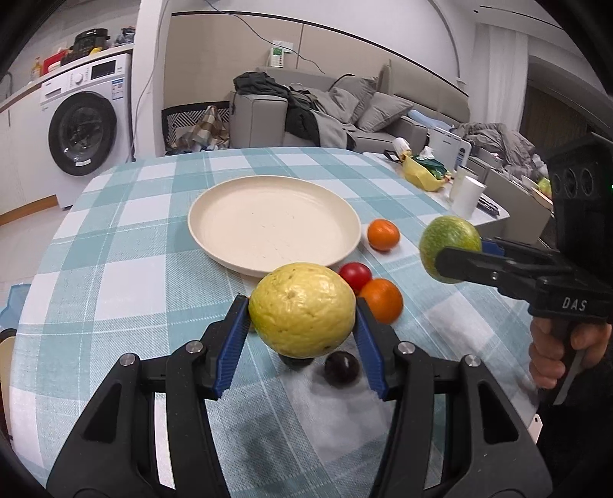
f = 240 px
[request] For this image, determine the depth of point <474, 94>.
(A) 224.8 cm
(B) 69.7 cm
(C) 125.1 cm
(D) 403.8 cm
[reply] (A) 224.8 cm
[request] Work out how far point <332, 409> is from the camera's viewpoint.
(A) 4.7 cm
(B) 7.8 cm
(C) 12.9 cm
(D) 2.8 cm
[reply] (C) 12.9 cm
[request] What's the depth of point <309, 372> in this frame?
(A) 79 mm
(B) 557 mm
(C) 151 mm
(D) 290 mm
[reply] (C) 151 mm
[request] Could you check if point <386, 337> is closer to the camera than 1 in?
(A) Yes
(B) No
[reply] (B) No
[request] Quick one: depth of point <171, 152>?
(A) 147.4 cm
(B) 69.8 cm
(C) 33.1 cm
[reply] (A) 147.4 cm
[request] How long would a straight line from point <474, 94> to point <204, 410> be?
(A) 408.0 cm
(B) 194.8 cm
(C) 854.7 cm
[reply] (A) 408.0 cm
